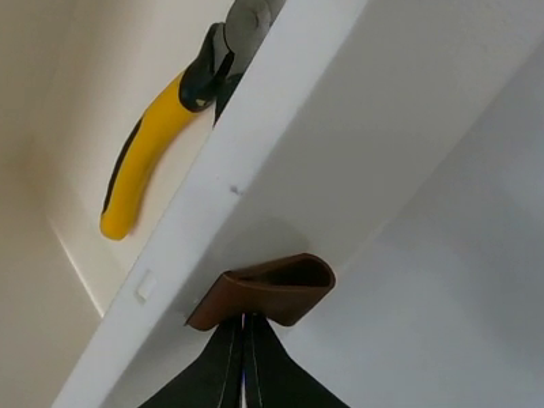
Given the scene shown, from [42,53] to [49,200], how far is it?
73mm

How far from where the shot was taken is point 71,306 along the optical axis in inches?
9.62

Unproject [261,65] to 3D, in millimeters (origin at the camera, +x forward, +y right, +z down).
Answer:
(98, -2, -25)

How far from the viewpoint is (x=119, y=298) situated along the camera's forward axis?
0.425 feet

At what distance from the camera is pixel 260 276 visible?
0.126m

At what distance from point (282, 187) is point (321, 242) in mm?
34

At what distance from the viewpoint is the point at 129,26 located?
22.0 centimetres

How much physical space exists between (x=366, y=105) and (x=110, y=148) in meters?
0.160

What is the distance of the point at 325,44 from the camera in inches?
3.54

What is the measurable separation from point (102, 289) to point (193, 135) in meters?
0.097

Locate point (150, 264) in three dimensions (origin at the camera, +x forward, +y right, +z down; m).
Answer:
(0.121, -0.028, 0.014)

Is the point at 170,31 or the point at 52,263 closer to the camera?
the point at 170,31

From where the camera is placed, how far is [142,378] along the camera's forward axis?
0.451ft

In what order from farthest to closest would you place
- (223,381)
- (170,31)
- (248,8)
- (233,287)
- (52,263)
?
(52,263)
(170,31)
(248,8)
(233,287)
(223,381)

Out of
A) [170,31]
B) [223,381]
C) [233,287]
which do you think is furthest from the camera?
[170,31]

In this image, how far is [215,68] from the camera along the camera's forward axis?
0.551 feet

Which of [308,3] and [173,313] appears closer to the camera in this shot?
[308,3]

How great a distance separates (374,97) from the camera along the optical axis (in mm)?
105

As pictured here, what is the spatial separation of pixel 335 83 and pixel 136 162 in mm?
131

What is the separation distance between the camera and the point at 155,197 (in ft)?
0.726

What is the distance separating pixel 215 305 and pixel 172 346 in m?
0.020

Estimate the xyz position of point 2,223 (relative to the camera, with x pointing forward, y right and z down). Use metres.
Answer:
(0.253, -0.131, 0.010)

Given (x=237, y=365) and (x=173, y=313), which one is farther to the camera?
(x=173, y=313)
